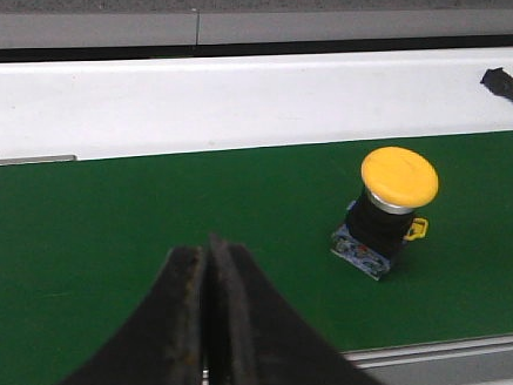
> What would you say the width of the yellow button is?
4 centimetres.
